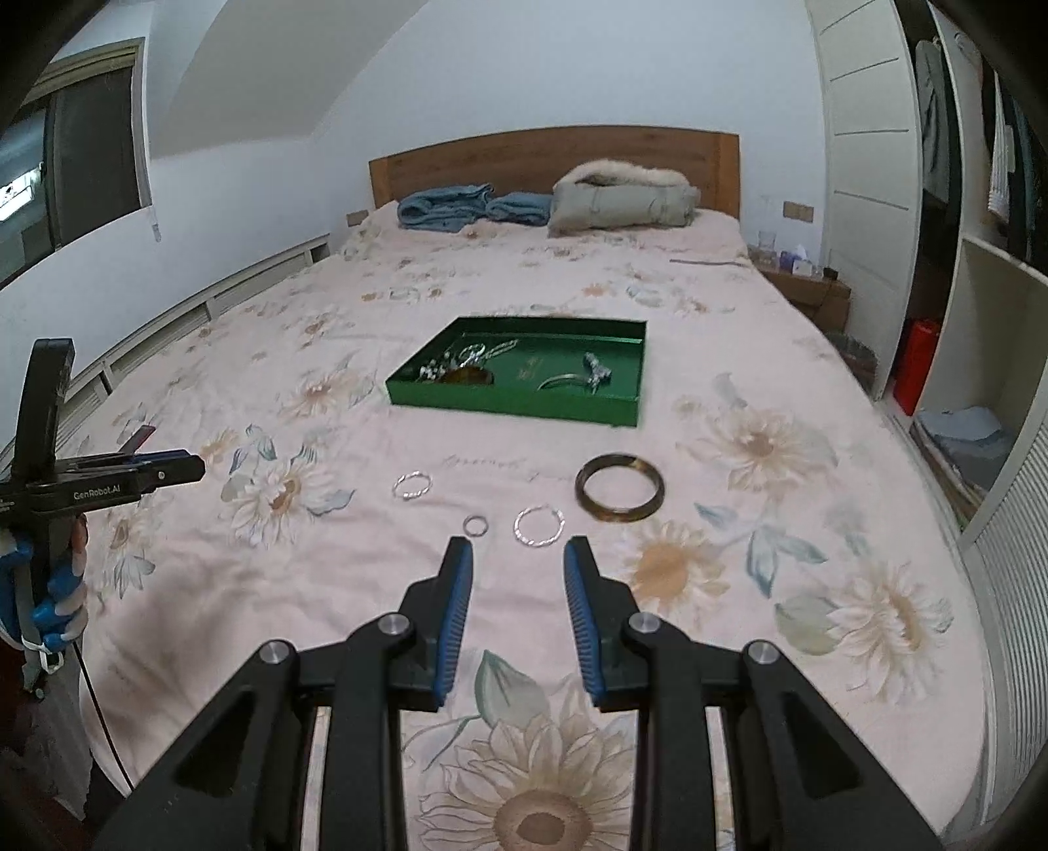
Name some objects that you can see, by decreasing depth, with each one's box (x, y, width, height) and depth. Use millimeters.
- wooden headboard: [369, 126, 371, 92]; 1525 mm
- blue folded cloth: [398, 184, 95, 48]; 1466 mm
- blue folded cloth: [485, 192, 67, 34]; 1412 mm
- gray pillow: [549, 183, 150, 52]; 1222 mm
- wooden nightstand: [757, 266, 93, 67]; 1201 mm
- green tray: [386, 316, 260, 110]; 565 mm
- small silver ring: [458, 343, 29, 24]; 561 mm
- silver jewelry: [537, 352, 75, 42]; 474 mm
- brown bangle: [575, 454, 90, 68]; 309 mm

